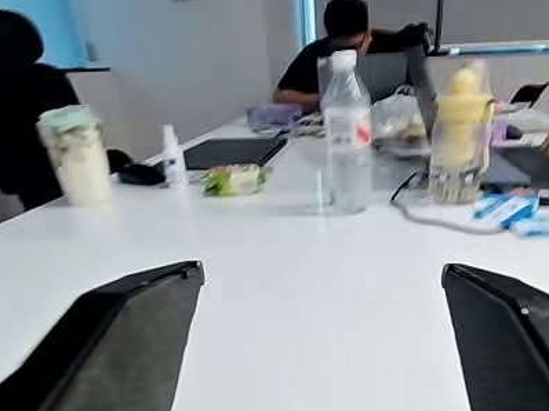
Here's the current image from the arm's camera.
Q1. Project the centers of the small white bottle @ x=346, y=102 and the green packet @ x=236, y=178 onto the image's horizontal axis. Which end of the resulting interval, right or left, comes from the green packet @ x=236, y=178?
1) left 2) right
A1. 1

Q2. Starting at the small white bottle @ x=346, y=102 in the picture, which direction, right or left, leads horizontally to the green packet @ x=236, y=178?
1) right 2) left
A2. 2

